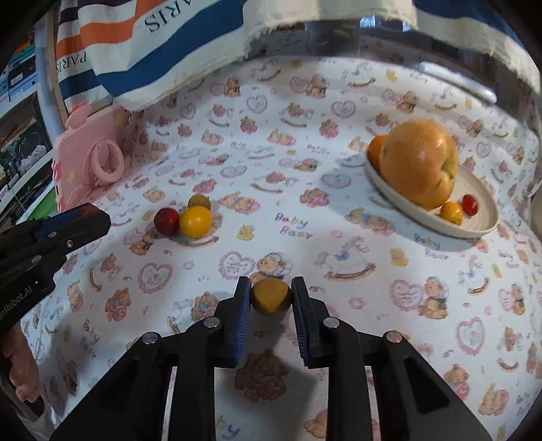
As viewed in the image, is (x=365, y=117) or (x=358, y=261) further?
(x=365, y=117)

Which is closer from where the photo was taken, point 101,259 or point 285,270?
point 285,270

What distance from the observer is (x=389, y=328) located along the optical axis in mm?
108

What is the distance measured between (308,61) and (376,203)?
213 millimetres

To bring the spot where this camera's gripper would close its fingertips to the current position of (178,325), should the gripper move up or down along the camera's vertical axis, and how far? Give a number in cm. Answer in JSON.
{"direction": "down", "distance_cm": 3.1}

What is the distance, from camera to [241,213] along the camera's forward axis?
0.661ft

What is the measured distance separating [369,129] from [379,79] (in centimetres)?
8.3

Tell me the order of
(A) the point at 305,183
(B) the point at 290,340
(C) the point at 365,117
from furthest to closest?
(C) the point at 365,117 > (A) the point at 305,183 > (B) the point at 290,340

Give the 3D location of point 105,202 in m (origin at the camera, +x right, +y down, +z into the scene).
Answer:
(-0.290, -0.045, 0.278)

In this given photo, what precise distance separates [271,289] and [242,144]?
28.5 centimetres

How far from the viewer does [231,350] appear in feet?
0.22

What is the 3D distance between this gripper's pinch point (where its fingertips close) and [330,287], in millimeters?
41

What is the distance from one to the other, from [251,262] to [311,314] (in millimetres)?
82

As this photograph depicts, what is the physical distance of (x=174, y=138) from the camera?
0.36m

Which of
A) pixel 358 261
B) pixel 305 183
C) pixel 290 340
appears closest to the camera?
pixel 290 340

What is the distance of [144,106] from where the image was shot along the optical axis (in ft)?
0.85

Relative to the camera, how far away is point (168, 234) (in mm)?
181

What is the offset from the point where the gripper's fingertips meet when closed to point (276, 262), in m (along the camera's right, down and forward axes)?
(0.003, -0.011, 0.028)

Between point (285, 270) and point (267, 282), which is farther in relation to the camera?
point (285, 270)

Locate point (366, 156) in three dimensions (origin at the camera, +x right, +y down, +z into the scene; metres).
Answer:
(0.110, -0.084, 0.212)

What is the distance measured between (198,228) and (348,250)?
0.409 ft

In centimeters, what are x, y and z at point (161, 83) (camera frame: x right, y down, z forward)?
(-17.5, -23.1, 23.8)

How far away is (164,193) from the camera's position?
246 mm

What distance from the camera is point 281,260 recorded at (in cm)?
15.8

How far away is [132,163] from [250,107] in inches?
12.48

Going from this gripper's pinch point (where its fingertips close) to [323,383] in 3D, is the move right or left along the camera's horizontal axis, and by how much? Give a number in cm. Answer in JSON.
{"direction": "right", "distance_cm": 2.9}

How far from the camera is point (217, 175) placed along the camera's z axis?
26.2 centimetres
